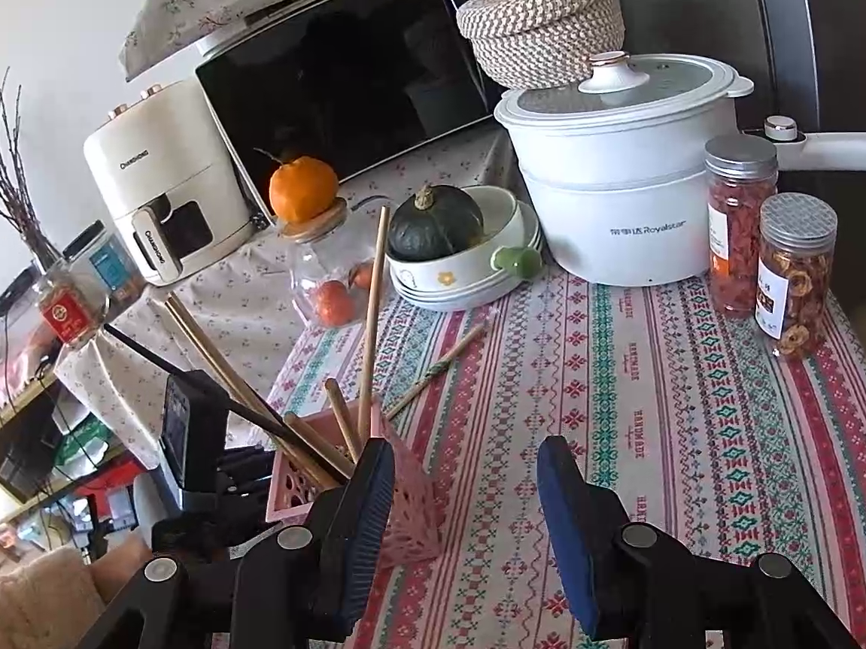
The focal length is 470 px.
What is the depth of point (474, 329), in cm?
45.8
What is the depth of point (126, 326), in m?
0.625
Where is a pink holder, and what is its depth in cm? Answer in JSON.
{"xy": [412, 531], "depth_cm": 26.8}
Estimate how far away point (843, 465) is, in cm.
22.3
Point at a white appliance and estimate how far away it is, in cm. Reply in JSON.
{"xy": [162, 171], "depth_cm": 54.0}
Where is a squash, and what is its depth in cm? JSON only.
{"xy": [437, 222], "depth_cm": 45.0}
